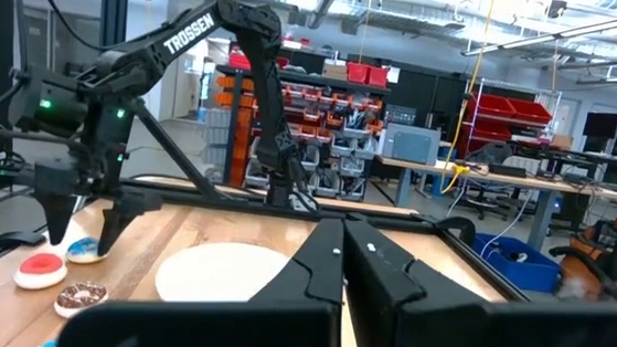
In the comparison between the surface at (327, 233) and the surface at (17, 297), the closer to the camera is the surface at (327, 233).
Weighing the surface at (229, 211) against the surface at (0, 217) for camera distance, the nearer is the surface at (229, 211).
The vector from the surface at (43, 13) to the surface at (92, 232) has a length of 509.8 cm.
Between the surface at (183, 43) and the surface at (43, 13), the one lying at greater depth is the surface at (43, 13).
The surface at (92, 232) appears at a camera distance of 56.5 cm.
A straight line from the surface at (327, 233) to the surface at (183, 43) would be 51.5 cm long.
